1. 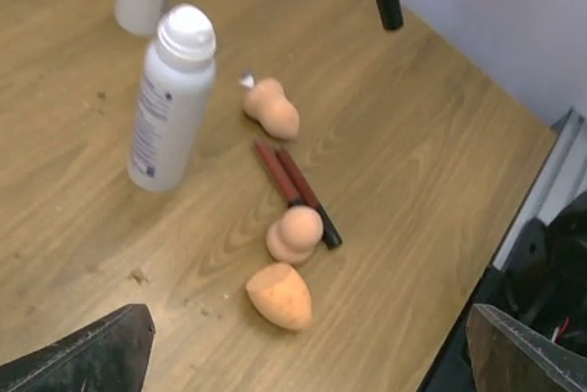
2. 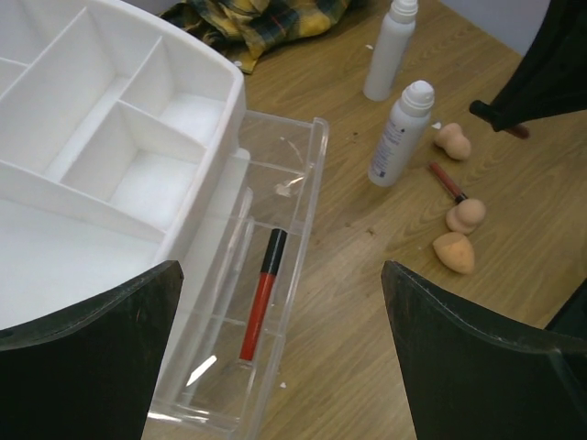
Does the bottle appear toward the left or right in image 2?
right

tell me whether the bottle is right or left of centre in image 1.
left

